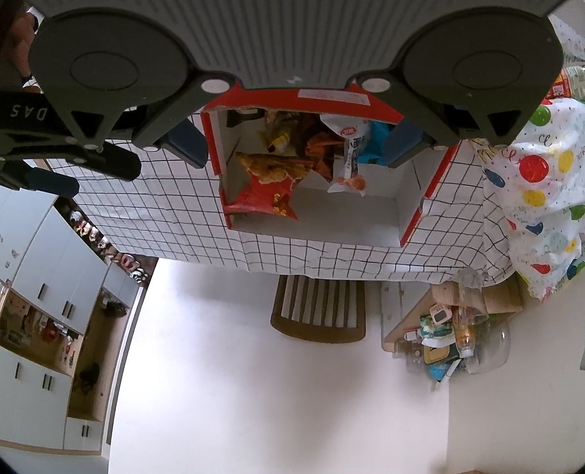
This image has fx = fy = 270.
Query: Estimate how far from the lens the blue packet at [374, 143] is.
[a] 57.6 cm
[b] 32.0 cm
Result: b
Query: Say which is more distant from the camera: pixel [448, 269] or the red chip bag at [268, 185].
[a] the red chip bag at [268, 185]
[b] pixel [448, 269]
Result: b
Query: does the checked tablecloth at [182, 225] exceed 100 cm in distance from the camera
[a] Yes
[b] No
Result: b
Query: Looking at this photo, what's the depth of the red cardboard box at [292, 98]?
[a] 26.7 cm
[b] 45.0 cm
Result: a
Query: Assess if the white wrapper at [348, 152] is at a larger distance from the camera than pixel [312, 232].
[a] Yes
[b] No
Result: b
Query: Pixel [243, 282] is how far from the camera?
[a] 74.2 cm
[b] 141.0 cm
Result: b
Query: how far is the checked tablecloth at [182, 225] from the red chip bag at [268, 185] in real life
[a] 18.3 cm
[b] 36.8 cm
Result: b
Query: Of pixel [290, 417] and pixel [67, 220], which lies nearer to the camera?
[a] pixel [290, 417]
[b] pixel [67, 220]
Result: a
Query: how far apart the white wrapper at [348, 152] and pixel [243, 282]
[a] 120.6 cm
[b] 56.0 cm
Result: a
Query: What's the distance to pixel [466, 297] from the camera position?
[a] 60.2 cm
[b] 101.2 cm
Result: a
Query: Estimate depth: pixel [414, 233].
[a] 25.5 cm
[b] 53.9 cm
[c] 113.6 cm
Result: b
